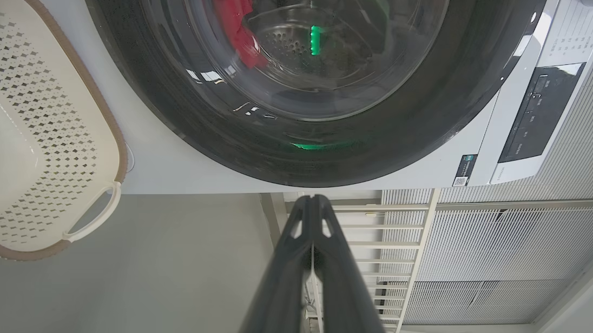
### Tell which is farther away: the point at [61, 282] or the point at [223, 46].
The point at [61, 282].

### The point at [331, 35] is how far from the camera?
14.3 in.

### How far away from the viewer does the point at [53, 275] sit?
17.2 in.

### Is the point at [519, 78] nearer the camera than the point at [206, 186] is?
Yes.

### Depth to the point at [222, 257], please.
41.2 in.

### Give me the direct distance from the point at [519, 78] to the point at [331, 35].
10.1 in.

